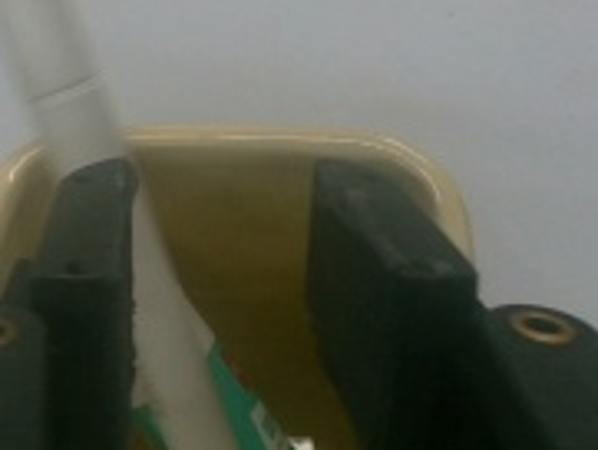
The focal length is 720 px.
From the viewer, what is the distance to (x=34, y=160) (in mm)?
109

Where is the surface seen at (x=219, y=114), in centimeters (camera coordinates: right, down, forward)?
(-3.0, -4.1, 26.3)

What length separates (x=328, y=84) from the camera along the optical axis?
10.65 inches

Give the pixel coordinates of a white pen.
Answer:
(51, 61)

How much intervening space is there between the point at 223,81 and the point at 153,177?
157mm

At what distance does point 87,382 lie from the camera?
7.5 cm

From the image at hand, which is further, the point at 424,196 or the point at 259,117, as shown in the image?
the point at 259,117

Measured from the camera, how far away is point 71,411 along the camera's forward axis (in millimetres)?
75

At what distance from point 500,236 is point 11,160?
171 millimetres

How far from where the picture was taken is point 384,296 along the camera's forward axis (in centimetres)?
8.0

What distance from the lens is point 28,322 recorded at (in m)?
0.071

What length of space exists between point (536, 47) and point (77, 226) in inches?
9.22

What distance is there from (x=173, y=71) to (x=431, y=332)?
21.4cm

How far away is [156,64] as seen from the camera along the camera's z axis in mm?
274

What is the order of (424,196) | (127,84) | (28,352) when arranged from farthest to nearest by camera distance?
(127,84), (424,196), (28,352)

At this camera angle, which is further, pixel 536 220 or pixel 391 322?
pixel 536 220

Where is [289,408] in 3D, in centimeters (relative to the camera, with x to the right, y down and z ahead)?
(-0.3, 5.1, 20.1)

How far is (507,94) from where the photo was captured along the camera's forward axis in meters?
0.269
